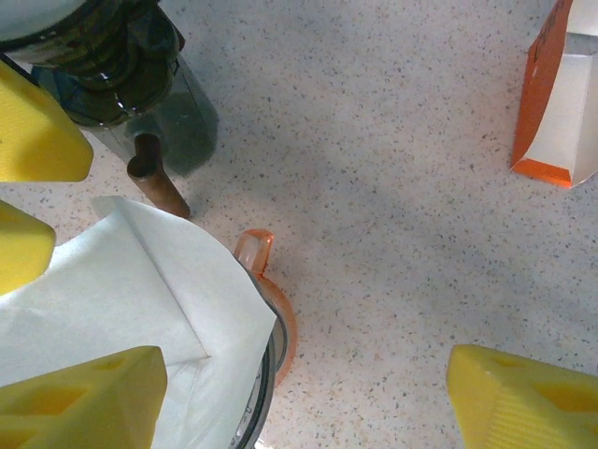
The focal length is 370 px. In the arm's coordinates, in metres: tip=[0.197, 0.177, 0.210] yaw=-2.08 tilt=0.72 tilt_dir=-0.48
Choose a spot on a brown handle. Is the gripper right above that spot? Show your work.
Brown handle: pixel (146, 172)
Where the gripper would land: (312, 337)
Error right in the image ≈ -0.101 m
Error up in the image ≈ 0.101 m
Image right, in the arm's axes = (cos(yaw), sin(yaw)) = (cos(-2.08), sin(-2.08)) = (-0.487, -0.873)
Image up, in the arm's axes = (-sin(yaw), cos(yaw)) = (0.873, -0.487)
Move = error right × image right + error up × image up = -0.101 × (-0.487, -0.873) + 0.101 × (0.873, -0.487) = (0.137, 0.039) m
New position = tip + move = (0.197, 0.177) + (0.137, 0.039) = (0.334, 0.216) m
Length of the move = √(0.137² + 0.039²) = 0.142 m
Lined up (within 0.02 m)? 0.142 ≥ 0.02, so no
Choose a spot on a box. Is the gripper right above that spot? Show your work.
Box: pixel (555, 150)
Where the gripper would land: (312, 337)
Error right in the image ≈ 0.212 m
Error up in the image ≈ 0.154 m
Image right, in the arm's axes = (cos(yaw), sin(yaw)) = (cos(-2.08), sin(-2.08)) = (-0.487, -0.873)
Image up, in the arm's axes = (-sin(yaw), cos(yaw)) = (0.873, -0.487)
Move = error right × image right + error up × image up = 0.212 × (-0.487, -0.873) + 0.154 × (0.873, -0.487) = (0.031, -0.260) m
New position = tip + move = (0.197, 0.177) + (0.031, -0.260) = (0.228, -0.083) m
Length of the move = √(0.031² + (-0.260)²) = 0.262 m
Lined up (within 0.02 m)? 0.262 ≥ 0.02, so no
